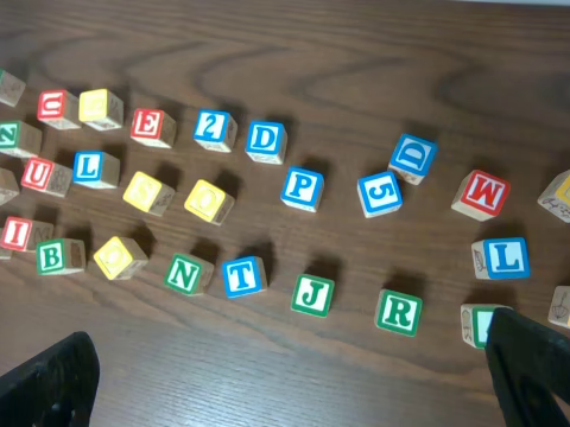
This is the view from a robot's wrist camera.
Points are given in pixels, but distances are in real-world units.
What distance separates point (x=298, y=230) from point (x=25, y=210)? Answer in a sentence. They're about 29.6 centimetres apart.
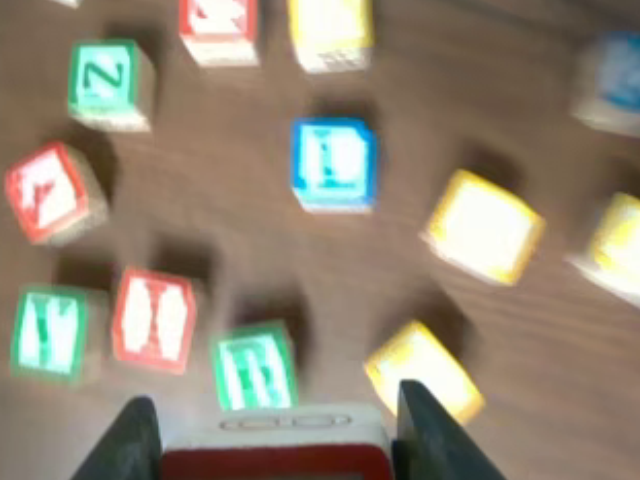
What distance separates point (x=97, y=244) from point (x=566, y=211)? Answer in a sentence. They're about 20.9 centimetres apart.
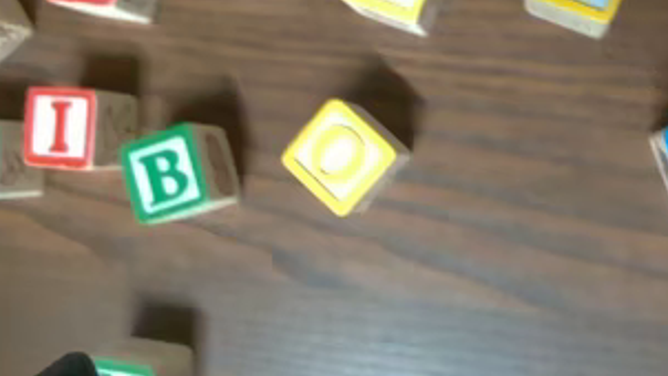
What distance separates point (x=113, y=76) from point (x=520, y=226)? Answer in a sentence. They're about 17.5 centimetres apart.
